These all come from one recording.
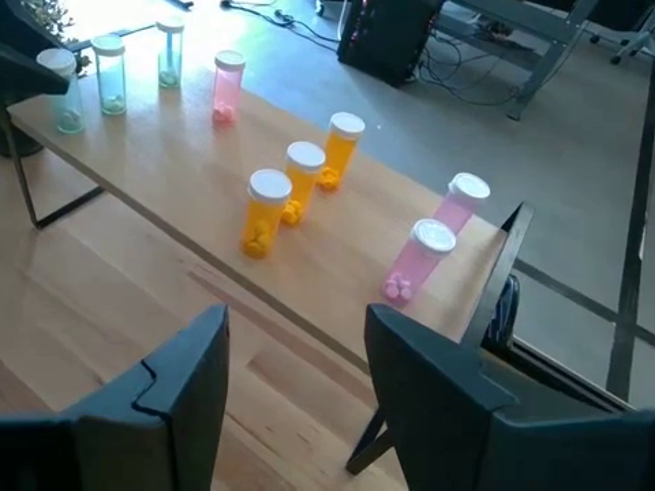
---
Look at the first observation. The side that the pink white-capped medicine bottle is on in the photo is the left.
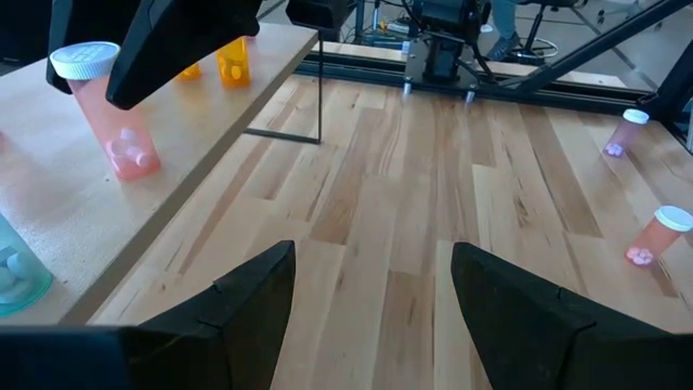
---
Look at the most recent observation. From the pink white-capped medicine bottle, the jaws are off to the right as seen in the photo.
